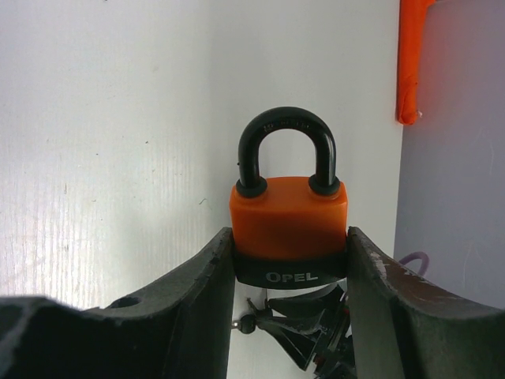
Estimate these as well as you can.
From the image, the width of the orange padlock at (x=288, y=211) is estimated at 4.1 centimeters.
